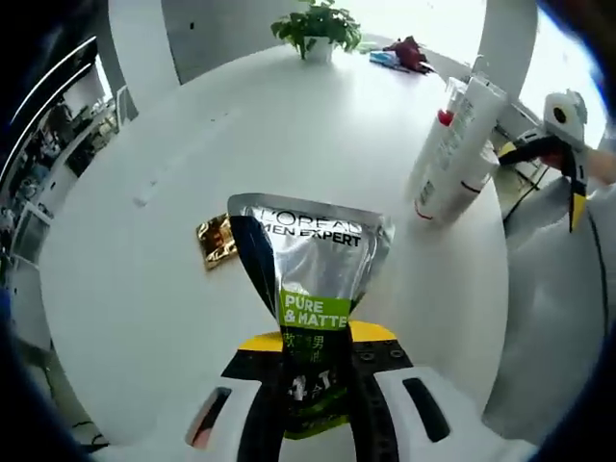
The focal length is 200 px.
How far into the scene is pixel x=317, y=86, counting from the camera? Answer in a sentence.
It's roughly 18.3 in from the lens.
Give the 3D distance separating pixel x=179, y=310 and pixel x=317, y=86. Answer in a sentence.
The distance is about 23.2 in.
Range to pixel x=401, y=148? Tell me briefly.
Somewhere near 12.3 in.
